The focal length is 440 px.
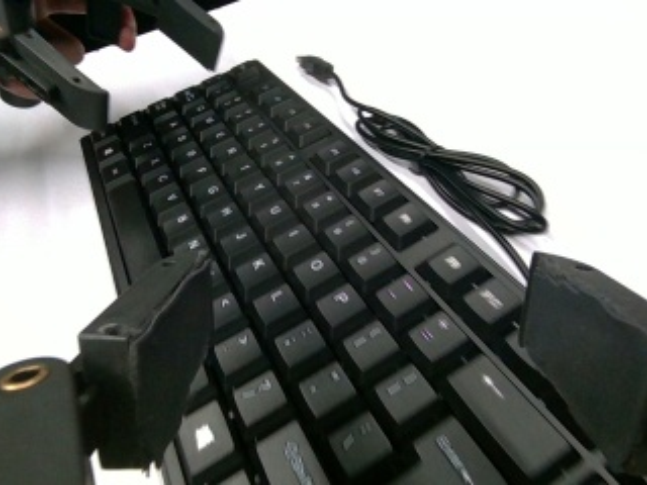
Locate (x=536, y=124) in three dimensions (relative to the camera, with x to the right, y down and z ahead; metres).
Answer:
(0.114, -0.063, 0.233)

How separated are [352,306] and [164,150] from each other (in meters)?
0.160

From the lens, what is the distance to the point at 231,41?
37.8cm

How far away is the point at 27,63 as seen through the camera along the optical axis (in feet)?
0.585

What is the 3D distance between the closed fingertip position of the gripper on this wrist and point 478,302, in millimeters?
53

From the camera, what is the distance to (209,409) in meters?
0.138

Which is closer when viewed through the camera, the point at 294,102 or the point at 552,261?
the point at 552,261

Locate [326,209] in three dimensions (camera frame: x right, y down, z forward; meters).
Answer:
(0.001, -0.014, 0.185)

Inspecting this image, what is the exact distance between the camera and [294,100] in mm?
254

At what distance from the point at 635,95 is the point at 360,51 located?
178mm

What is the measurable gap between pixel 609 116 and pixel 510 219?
0.325ft

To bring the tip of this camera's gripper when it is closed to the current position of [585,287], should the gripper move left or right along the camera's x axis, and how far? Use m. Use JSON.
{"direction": "right", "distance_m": 0.037}

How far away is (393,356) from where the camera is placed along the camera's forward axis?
13.7cm

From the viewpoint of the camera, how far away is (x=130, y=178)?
9.17 inches

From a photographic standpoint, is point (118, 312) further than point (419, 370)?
No

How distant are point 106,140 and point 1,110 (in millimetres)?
169

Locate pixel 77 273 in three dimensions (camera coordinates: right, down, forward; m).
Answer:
(-0.121, 0.015, 0.215)

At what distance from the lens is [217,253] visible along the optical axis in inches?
7.45

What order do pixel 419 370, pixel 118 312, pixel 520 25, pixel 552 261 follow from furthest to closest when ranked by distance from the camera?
pixel 520 25, pixel 419 370, pixel 552 261, pixel 118 312

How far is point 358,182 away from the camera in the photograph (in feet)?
0.636

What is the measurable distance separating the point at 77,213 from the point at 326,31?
0.237m

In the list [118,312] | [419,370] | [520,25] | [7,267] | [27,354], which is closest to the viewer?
[118,312]

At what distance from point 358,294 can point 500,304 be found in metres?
0.048

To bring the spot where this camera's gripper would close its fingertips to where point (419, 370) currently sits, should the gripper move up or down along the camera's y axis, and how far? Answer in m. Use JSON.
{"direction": "down", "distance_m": 0.033}

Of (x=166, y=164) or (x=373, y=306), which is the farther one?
(x=166, y=164)

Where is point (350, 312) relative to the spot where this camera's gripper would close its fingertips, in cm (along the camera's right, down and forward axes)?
(0.1, 1.7, 3.8)

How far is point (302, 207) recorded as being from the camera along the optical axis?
0.191 metres
